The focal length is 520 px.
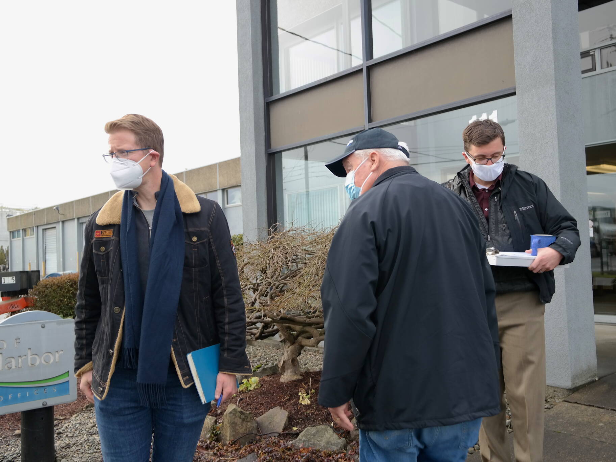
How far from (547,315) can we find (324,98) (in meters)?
4.85

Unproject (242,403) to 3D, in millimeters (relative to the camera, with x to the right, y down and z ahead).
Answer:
(-649, 1720, 5197)

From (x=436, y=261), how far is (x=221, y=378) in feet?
3.58

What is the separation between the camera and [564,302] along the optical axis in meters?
4.98

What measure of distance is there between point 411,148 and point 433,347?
5.88 m

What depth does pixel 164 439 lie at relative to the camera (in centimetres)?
228

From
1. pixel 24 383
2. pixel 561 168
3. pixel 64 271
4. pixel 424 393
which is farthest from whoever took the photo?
pixel 64 271

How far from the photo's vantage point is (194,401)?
2276mm

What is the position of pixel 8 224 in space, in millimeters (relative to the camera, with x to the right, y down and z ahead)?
(-23430, -535, 40727)

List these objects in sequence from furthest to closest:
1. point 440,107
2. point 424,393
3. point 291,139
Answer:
1. point 291,139
2. point 440,107
3. point 424,393

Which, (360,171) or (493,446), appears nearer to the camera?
(360,171)

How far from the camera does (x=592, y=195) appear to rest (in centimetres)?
1040

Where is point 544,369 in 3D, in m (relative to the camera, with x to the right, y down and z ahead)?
(1.36, 0.80, 3.03)

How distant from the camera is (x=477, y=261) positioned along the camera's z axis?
1.97 m

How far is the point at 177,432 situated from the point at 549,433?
319 cm

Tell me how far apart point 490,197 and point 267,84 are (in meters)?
6.83

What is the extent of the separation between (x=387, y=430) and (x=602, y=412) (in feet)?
11.8

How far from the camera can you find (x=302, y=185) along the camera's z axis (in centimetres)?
888

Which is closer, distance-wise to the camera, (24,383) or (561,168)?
(24,383)

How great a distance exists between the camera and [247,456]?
3.94 metres

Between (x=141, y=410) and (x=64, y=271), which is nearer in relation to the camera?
(x=141, y=410)

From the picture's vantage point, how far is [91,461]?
13.7ft

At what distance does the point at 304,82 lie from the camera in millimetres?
8750
